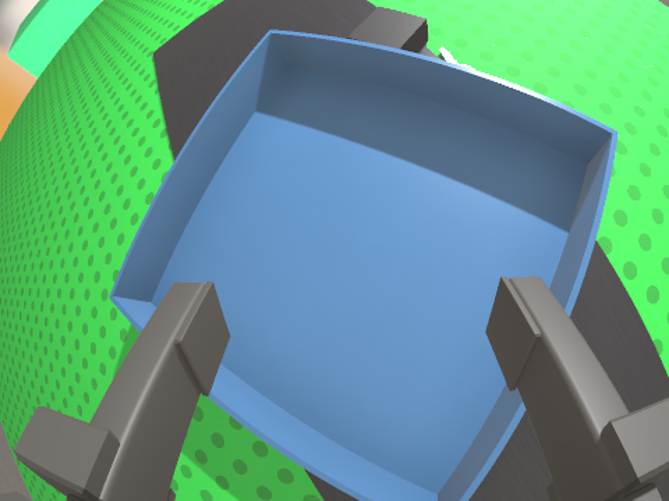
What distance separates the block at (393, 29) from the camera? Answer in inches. 8.3 inches
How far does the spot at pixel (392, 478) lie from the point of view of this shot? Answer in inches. 6.2 inches
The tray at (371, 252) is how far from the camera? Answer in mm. 198 millimeters
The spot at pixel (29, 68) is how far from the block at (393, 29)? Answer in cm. 112.3 centimeters
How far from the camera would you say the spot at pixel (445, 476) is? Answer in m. 0.154 meters
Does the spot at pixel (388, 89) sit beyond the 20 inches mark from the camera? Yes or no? no
